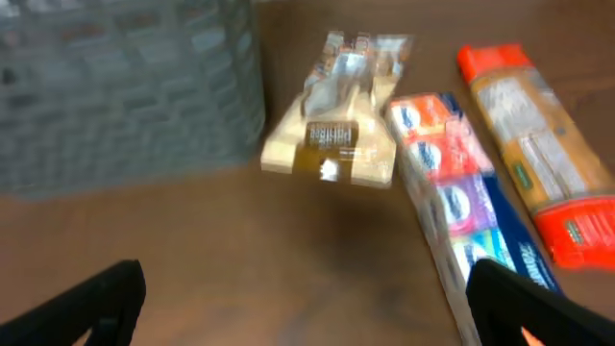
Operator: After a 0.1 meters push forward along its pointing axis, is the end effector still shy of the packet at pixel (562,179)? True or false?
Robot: True.
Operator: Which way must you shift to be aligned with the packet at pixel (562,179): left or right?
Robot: Right.
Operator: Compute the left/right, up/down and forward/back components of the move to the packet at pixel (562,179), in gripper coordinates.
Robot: 0.251 meters right, then 0.061 meters down, then 0.202 meters forward.
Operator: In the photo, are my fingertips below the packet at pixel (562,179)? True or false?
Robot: True.
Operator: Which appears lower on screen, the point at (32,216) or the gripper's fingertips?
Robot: The gripper's fingertips.
